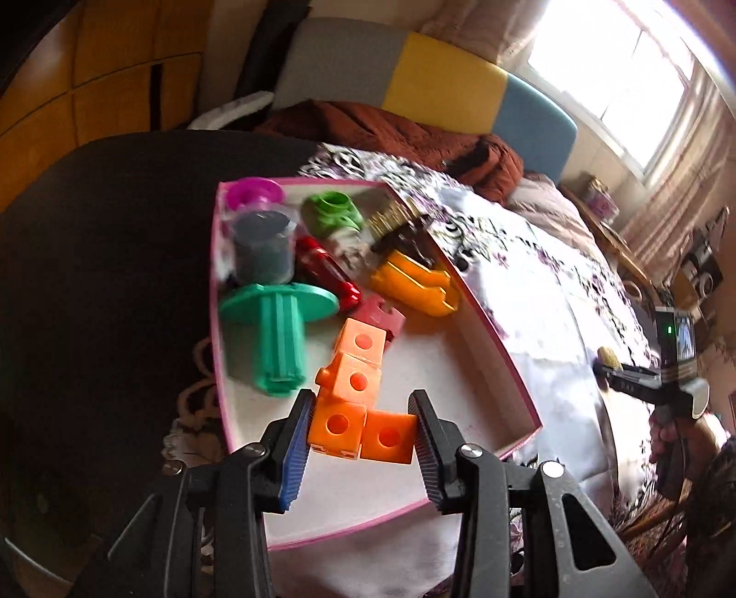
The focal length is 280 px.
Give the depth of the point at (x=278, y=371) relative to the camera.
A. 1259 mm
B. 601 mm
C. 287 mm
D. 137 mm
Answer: D
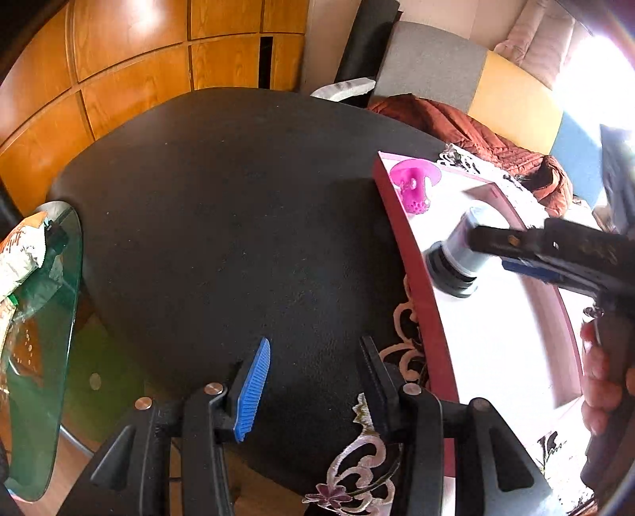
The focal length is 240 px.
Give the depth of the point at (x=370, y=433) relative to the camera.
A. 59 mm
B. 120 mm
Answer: B
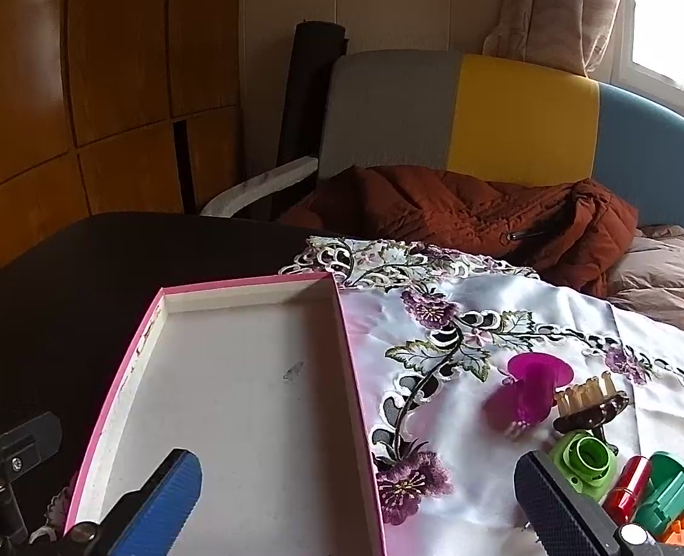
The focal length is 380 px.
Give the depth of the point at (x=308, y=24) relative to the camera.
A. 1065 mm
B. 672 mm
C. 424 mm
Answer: A
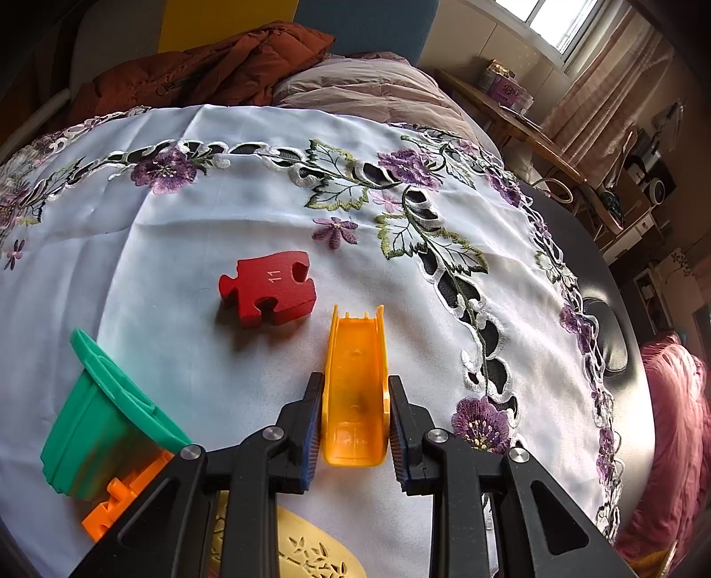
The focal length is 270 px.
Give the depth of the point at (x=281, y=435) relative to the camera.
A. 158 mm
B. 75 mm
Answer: B
